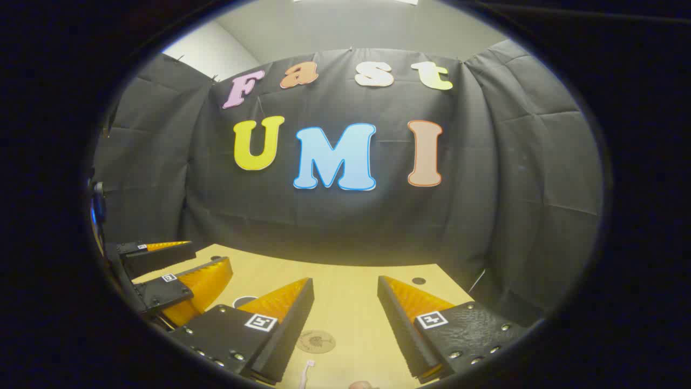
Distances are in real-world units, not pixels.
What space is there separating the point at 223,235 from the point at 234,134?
2.258 feet

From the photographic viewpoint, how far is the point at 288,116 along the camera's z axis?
2.496 ft

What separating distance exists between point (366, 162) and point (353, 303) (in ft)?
1.904

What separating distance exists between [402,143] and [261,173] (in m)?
0.688

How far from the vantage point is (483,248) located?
0.601 m

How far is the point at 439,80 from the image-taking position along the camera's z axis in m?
0.605

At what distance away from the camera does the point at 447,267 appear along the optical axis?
0.652m

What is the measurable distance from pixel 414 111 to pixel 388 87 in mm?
199

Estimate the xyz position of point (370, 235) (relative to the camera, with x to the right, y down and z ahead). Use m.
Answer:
(0.102, 0.174, 0.714)

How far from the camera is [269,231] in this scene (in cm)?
79.6

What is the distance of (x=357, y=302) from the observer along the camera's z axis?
422mm

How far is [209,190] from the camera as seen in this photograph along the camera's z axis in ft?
2.755

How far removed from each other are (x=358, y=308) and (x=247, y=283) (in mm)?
359

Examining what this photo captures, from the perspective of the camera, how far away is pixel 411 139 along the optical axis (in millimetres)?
651

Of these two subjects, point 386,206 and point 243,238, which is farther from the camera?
point 243,238

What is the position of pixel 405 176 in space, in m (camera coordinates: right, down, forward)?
(0.238, -0.105, 0.663)

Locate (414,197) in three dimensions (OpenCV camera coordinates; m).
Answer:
(0.275, -0.009, 0.665)

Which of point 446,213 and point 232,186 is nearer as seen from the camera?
point 446,213

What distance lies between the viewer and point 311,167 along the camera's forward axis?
2.458 feet

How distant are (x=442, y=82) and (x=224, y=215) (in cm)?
147.6

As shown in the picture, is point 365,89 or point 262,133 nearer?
point 365,89
